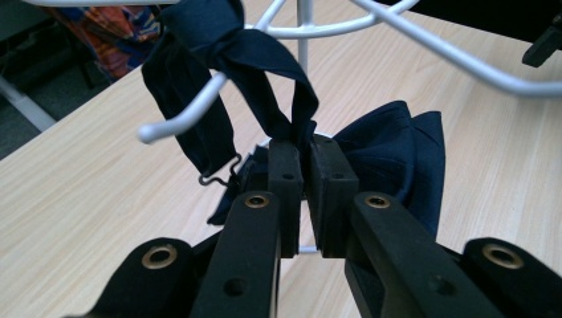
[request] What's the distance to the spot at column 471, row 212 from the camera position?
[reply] 26.9 centimetres.
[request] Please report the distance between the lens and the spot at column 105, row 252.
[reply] 26.1 centimetres.
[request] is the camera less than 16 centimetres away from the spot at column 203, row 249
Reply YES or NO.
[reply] YES.
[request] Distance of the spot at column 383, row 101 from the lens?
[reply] 35.9 centimetres.
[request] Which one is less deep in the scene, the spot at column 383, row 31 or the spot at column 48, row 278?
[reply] The spot at column 48, row 278.
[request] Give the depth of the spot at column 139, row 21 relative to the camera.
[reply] 80.3 centimetres.
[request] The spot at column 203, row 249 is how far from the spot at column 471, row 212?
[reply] 28.1 centimetres.
